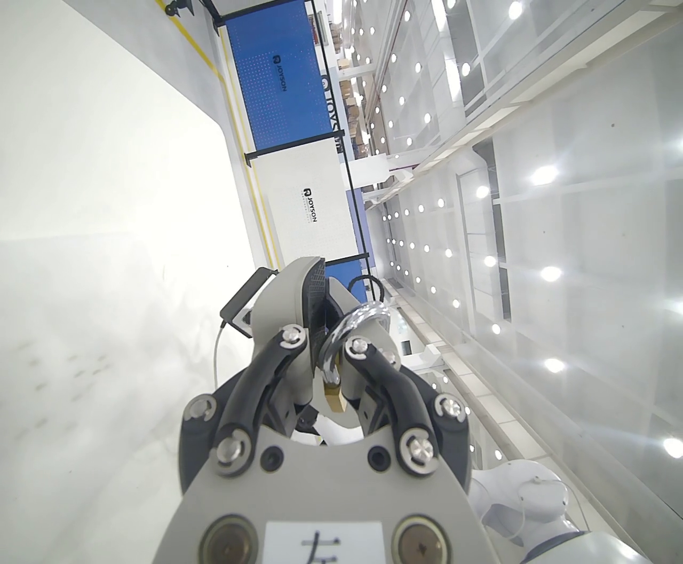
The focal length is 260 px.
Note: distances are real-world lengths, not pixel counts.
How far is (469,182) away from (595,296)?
3.110 metres

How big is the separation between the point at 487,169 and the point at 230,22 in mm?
4758

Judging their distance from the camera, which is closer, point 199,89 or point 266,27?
point 199,89

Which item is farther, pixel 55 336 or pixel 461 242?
pixel 461 242

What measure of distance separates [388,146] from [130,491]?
808.8 centimetres

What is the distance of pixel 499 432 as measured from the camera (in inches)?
187.07

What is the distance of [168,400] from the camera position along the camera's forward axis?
0.286m

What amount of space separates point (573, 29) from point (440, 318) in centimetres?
582.5

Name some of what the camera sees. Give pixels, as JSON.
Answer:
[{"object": "shackle", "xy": [354, 323]}]

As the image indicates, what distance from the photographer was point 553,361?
4081 mm

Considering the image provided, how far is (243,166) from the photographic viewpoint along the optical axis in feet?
9.310

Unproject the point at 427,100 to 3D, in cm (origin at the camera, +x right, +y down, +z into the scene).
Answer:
(207.4, -392.2, 534.0)

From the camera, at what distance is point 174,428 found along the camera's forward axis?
28.7 centimetres

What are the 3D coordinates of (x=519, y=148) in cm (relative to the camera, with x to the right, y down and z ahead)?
(316.7, -225.4, 410.2)

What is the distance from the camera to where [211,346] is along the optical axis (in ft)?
1.316

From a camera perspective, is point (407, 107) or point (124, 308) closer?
point (124, 308)

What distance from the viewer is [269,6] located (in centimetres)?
256.5

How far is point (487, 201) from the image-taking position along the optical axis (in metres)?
4.961
